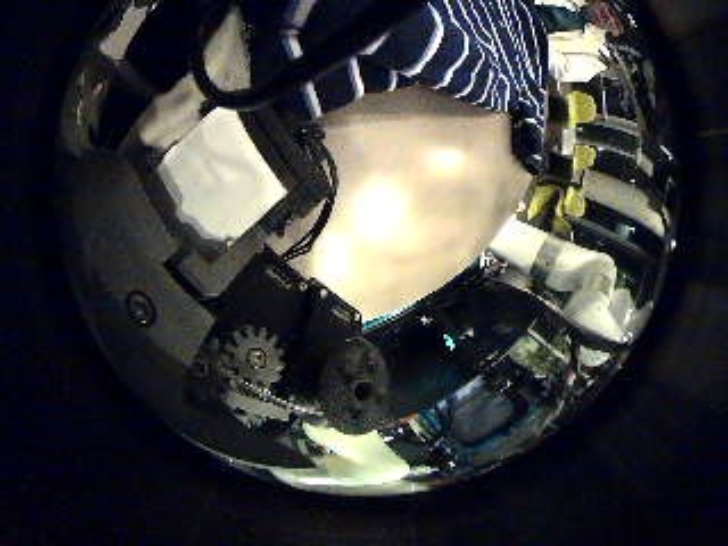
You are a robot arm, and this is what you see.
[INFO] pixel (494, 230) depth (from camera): 0.23 m
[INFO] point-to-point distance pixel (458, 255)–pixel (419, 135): 0.17 m
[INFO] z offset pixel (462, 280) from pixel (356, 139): 0.22 m
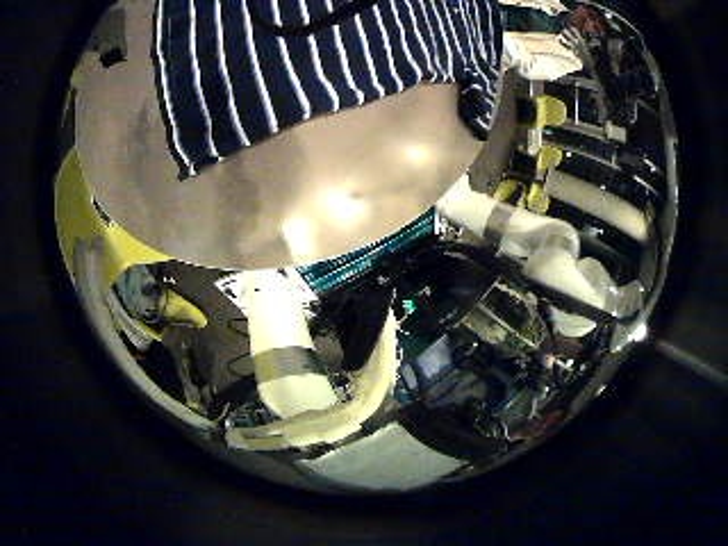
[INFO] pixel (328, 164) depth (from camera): 0.18 m
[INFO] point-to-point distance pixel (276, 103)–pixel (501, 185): 3.01 m
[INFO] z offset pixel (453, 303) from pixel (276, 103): 0.15 m
